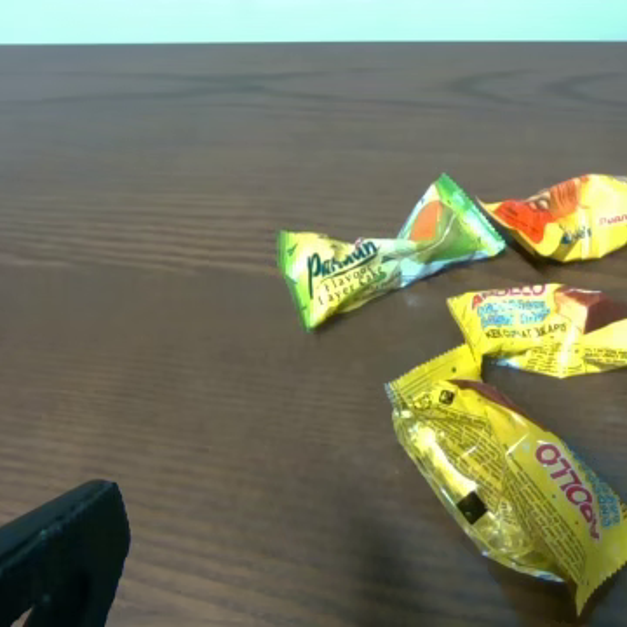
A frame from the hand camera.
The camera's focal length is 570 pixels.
is the yellow packet seen at (544, 516) right of your jaws? (yes/no) Yes
Would you say the Apollo packet seen at (591, 215) or the green packet seen at (338, 272) is farther from the gripper's fingertips? The Apollo packet
Camera-relative depth: does the green packet seen at (338, 272) move closer or farther to get to the yellow packet seen at (544, 516)? Closer
